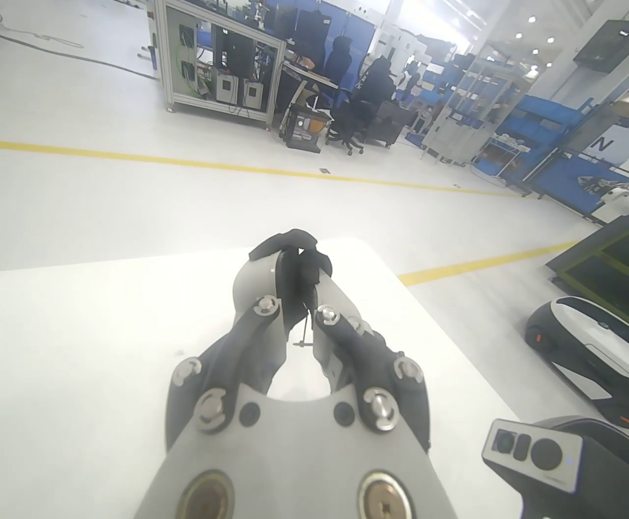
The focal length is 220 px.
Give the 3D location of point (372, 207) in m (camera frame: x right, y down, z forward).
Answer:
(0.751, -0.546, 2.358)

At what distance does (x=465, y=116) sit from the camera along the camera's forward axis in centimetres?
443.3

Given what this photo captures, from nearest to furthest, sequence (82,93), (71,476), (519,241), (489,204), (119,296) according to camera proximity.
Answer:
1. (71,476)
2. (119,296)
3. (82,93)
4. (519,241)
5. (489,204)

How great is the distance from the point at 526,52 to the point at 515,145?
5.680ft

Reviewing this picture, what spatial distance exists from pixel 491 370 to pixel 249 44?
13.301 ft

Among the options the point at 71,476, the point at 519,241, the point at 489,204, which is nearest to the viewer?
the point at 71,476

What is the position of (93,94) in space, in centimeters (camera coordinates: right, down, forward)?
(-211.7, -165.4, 222.2)

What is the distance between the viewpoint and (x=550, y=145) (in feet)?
15.483

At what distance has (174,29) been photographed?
2.084 meters

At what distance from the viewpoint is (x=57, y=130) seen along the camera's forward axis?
1646 mm

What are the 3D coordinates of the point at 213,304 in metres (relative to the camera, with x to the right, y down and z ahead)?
(-0.146, 0.077, 0.357)

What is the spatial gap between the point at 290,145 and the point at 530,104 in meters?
5.815

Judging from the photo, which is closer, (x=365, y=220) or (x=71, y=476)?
(x=71, y=476)

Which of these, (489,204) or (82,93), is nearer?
(82,93)

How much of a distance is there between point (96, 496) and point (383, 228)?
2.202 m

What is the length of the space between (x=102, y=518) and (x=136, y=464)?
36mm

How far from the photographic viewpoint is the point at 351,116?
10.969 ft

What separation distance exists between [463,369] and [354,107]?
12.596 feet

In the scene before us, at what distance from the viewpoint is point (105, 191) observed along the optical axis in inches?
54.00

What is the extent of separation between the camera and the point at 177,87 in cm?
238.0

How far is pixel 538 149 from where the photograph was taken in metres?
4.830

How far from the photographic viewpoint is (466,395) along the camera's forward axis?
1.226 ft

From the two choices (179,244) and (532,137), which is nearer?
(179,244)
